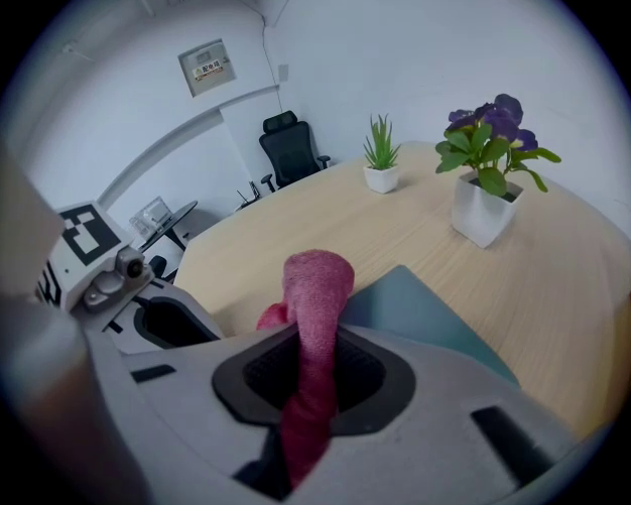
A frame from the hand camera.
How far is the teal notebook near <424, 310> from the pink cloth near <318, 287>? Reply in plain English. The distance separating the teal notebook near <424, 310> and the pink cloth near <318, 287> is roughly 3.5 inches.
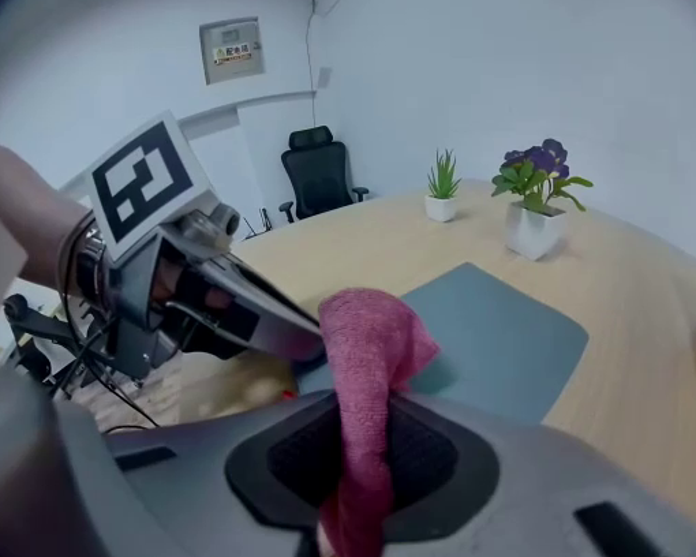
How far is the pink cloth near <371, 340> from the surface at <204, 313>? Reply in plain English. The distance separating the pink cloth near <371, 340> and the surface at <204, 313> is roughly 3.9 inches.
